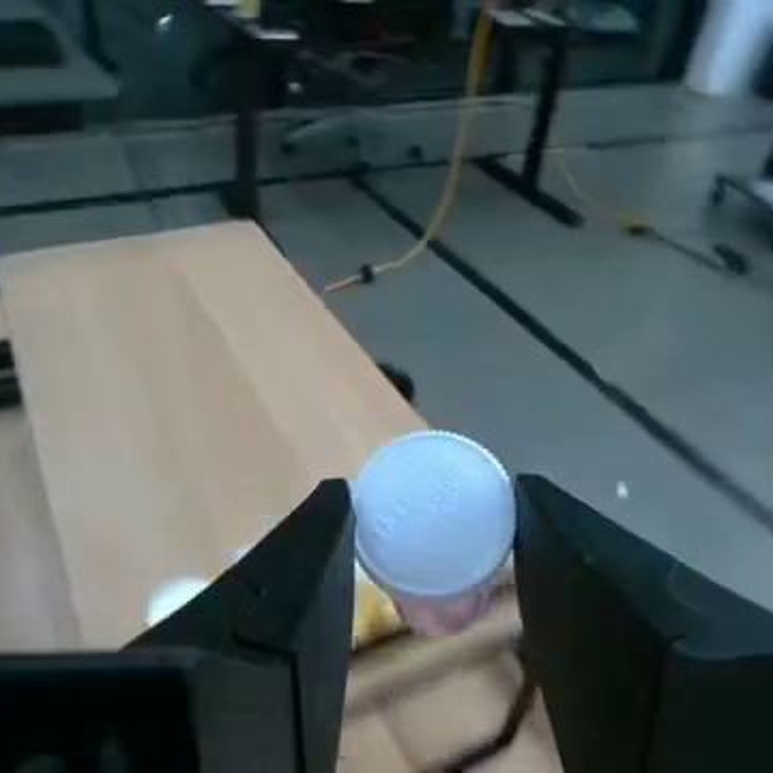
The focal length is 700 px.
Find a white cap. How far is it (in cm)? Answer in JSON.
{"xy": [432, 484], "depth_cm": 11.1}
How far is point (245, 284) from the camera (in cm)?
48.4
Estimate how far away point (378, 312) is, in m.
2.292
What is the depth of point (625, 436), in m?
1.910
